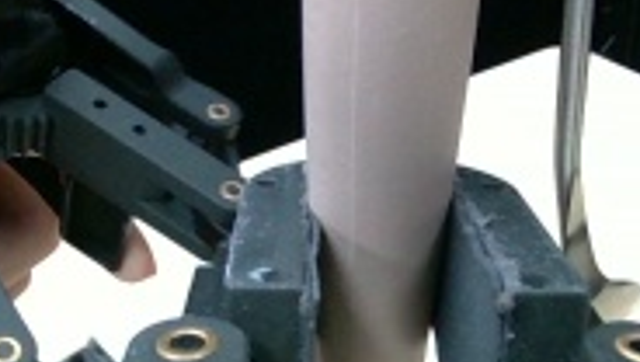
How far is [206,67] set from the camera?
116.4 cm

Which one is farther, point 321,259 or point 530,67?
point 530,67

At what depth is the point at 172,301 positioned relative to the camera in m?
0.44

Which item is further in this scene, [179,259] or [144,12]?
[144,12]

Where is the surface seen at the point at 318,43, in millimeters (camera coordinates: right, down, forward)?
(0, -14, 79)

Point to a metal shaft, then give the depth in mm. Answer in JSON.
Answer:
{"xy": [582, 26], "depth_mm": 188}

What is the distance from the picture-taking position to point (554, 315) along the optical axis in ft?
0.24

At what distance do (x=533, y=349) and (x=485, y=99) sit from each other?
21.32 inches

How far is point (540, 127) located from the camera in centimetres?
55.6

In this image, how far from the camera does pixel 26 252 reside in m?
0.20

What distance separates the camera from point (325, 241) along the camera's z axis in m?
0.09

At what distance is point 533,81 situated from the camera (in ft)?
2.00

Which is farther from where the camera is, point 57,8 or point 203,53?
point 203,53

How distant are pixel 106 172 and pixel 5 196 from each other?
0.143ft

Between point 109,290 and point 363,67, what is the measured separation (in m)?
0.41

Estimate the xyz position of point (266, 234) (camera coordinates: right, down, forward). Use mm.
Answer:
(-6, 6, 85)

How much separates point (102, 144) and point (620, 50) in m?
1.43

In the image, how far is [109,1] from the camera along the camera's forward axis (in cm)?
104.7
